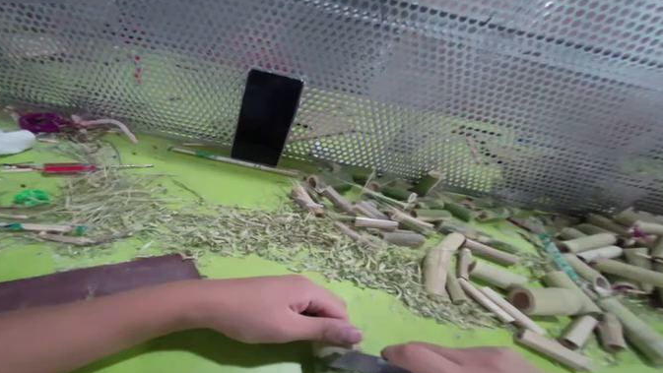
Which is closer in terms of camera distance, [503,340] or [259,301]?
[259,301]

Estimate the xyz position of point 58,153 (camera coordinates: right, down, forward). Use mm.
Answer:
(-355, -59, 376)

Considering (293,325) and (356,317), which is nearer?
(293,325)

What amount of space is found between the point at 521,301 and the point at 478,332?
80mm

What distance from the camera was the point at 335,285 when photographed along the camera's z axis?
12.13 inches

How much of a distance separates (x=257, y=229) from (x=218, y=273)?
0.09 m

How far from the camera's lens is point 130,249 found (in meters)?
0.27

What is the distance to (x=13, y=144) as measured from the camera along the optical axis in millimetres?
339

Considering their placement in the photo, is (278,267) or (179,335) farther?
(278,267)

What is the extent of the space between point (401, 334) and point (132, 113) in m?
1.39

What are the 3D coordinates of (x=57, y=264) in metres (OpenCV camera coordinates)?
(-0.237, 0.088, 0.228)

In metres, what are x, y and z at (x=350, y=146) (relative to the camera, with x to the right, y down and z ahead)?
(0.068, -0.204, 1.372)

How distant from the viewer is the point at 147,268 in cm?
25.5

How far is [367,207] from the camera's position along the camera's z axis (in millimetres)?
426

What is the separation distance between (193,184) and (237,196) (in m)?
0.06

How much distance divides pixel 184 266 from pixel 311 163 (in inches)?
13.08

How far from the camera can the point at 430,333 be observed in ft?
0.94

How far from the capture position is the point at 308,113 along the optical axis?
4.136ft

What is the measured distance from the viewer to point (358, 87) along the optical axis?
1.22m

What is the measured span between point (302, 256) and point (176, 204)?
0.563 feet

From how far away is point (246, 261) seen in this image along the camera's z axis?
304 mm
